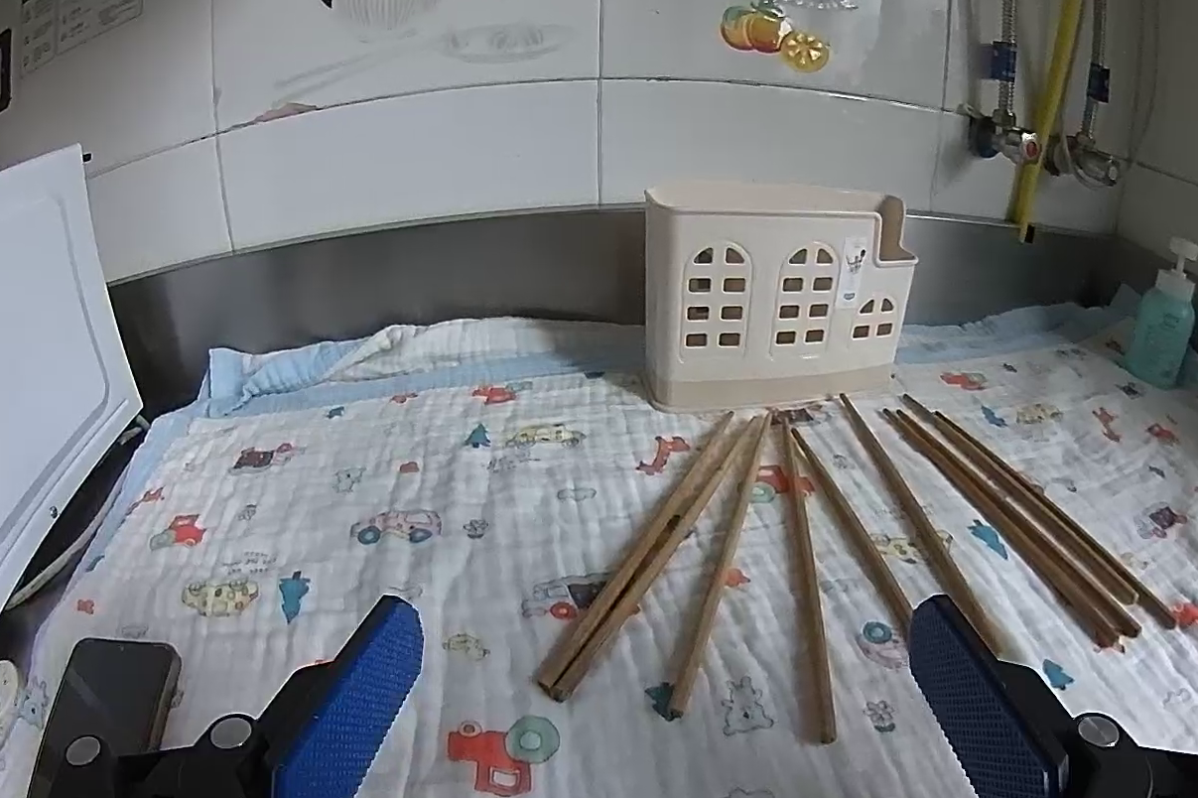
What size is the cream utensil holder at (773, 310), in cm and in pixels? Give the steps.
Actual size ≈ 16.0 cm
Opposite edges: (780, 406), (781, 186)
Apparent size = √((781 − 780)² + (406 − 186)²) = 220 px
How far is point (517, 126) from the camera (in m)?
0.433
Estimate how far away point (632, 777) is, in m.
0.199
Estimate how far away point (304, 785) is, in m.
0.061
